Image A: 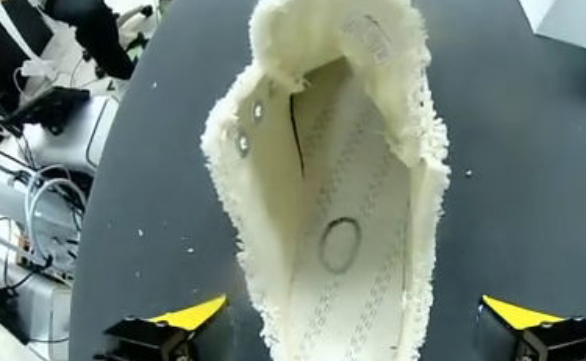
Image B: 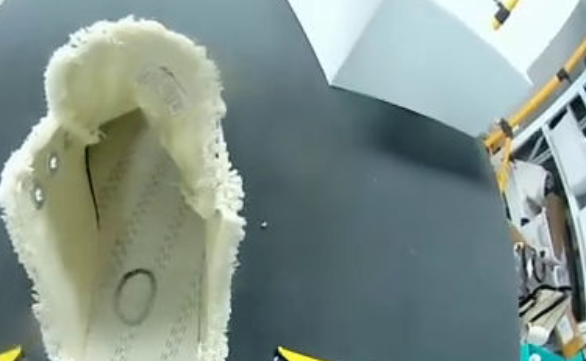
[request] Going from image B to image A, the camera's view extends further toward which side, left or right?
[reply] left
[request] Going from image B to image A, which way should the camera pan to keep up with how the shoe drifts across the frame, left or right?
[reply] right
